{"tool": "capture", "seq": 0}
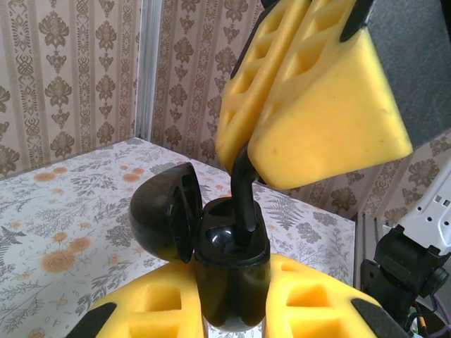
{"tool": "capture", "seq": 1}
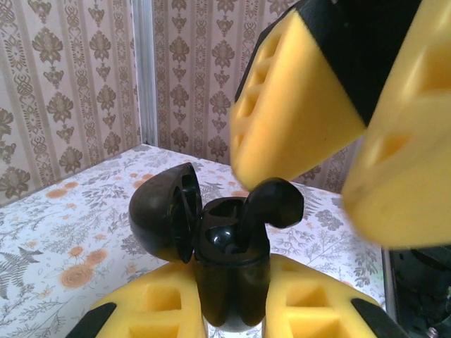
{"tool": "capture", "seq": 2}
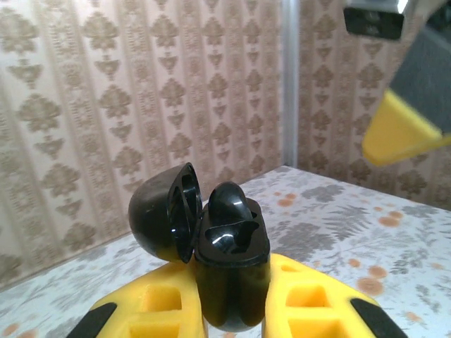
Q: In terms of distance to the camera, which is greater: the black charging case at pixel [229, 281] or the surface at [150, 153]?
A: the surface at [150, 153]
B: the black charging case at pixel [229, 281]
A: A
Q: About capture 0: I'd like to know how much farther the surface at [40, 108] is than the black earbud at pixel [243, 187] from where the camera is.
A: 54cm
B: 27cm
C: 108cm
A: A
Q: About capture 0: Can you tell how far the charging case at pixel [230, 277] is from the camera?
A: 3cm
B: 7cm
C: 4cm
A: B
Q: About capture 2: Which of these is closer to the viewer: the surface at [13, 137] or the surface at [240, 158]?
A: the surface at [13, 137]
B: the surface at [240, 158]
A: A
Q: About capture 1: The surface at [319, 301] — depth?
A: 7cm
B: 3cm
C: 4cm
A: A
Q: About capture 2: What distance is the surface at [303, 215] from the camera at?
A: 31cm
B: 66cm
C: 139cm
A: B
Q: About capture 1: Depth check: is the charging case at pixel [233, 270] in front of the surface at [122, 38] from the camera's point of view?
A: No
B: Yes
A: B
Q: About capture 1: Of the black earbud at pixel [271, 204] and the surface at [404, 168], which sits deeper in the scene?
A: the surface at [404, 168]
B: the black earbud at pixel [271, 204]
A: B
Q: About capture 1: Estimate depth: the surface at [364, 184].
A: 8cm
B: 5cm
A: B
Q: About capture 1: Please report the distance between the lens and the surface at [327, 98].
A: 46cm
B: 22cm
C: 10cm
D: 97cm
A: C
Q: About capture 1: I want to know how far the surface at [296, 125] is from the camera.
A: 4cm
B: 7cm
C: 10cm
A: C
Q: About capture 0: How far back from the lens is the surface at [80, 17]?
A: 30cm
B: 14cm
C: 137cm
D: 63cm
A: D
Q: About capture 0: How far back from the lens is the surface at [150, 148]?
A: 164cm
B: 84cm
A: B
